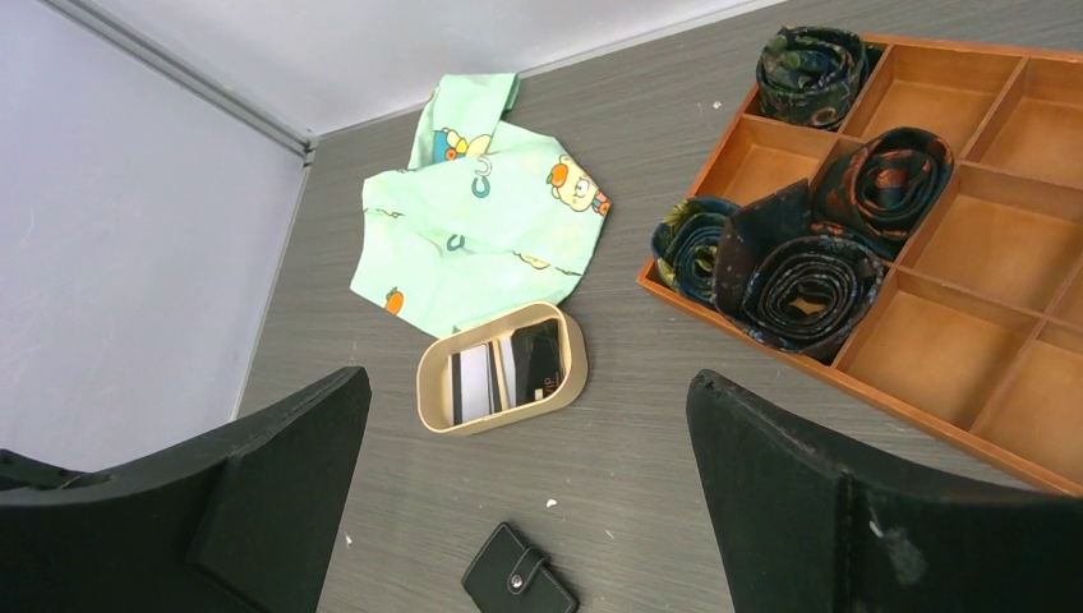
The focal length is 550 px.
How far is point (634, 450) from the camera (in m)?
0.49
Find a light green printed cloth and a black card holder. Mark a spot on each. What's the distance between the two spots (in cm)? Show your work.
Light green printed cloth: pixel (483, 217), depth ~ 66.0 cm
Black card holder: pixel (508, 581), depth ~ 49.2 cm
Difference in the image plane ~ 35.6 cm
Depth difference = 66.0 - 49.2 = 16.8 cm
Straight-line distance = sqrt(difference in the image plane**2 + depth difference**2) = sqrt(35.6**2 + 16.8**2) = 39.4 cm
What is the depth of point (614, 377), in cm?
51.9
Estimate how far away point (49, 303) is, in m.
0.73
